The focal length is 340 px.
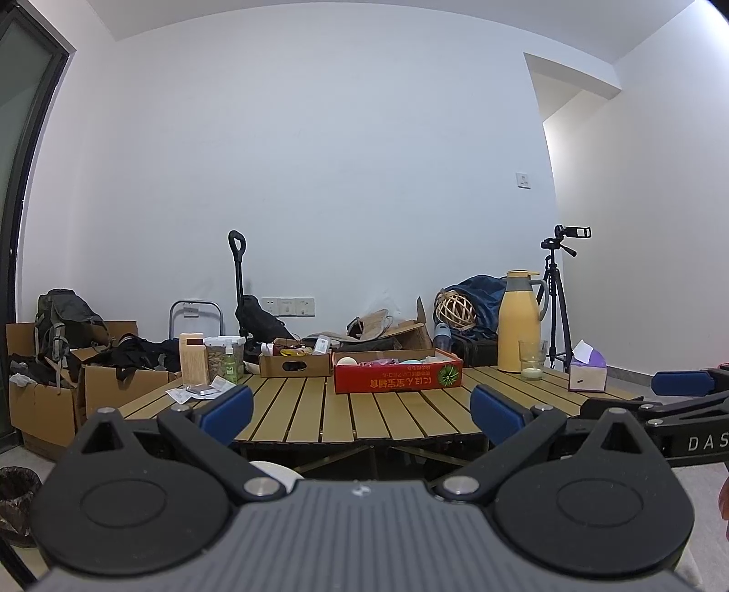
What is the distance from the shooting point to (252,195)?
1.573m

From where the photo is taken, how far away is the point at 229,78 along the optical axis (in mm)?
1549

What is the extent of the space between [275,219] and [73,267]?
129.3 cm

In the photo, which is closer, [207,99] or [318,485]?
[318,485]

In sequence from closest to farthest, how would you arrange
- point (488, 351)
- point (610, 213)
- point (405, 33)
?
point (488, 351) < point (405, 33) < point (610, 213)

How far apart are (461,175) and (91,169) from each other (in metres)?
2.186

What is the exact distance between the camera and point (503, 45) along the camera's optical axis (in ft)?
5.535

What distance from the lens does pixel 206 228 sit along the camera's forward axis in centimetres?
155.1

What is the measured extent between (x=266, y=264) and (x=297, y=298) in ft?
0.742

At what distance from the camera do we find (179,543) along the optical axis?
3.9 cm

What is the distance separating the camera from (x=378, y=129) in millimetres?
1626

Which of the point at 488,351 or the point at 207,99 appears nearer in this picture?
the point at 488,351

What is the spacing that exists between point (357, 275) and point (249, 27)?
1.783 metres

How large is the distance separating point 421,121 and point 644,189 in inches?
71.82

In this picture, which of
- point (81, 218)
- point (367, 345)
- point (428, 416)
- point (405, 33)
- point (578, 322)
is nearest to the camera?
point (428, 416)

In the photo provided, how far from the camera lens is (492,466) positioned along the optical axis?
66 millimetres

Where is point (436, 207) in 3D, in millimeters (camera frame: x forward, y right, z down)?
(1646, 373, -485)

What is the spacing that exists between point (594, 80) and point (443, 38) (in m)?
1.339

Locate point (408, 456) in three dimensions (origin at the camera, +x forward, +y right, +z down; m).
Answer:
(0.598, 0.087, 0.291)

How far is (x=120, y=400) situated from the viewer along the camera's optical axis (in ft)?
2.943

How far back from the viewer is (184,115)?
1526 millimetres

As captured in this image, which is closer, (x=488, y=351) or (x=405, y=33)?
(x=488, y=351)

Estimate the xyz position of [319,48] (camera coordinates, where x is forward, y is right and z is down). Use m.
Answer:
(1.595, -0.257, -1.521)
